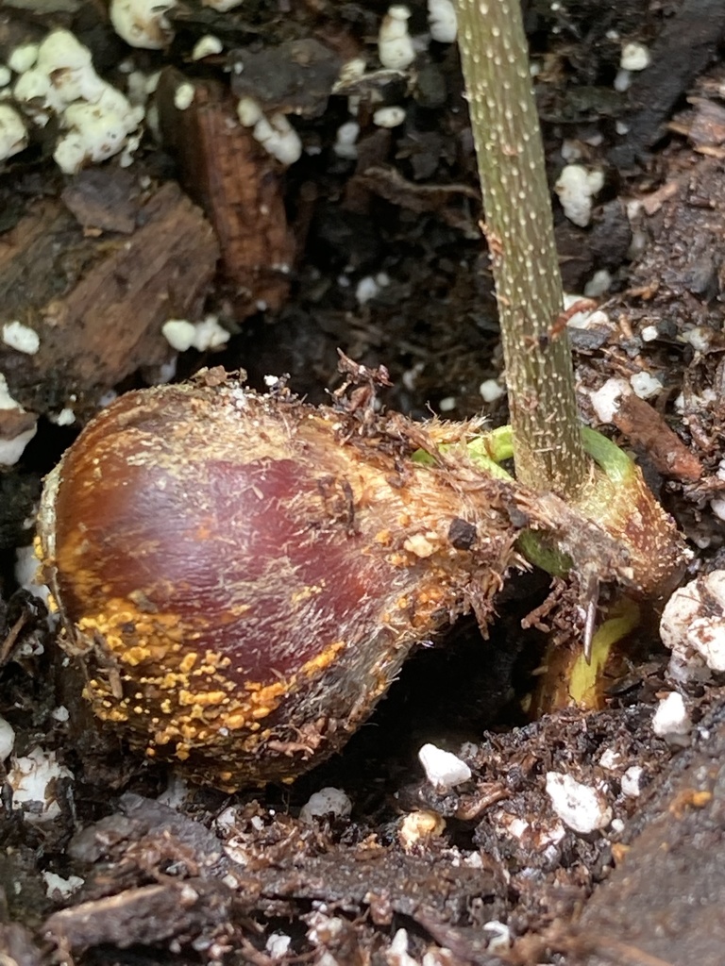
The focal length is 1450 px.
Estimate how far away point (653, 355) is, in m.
0.10
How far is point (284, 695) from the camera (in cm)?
8.5
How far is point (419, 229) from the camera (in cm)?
10.9
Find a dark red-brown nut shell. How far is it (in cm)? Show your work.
Position in the image: (256, 570)
Opposite edges: (51, 586), (512, 551)
Size in the image = √((512 − 51)² + (586 − 551)²) = 462 px
Real size ≈ 2.7 cm
Distance from the camera = focal length × real size ÷ size in the image = 1450 × 2.7 ÷ 462 = 8.5 cm
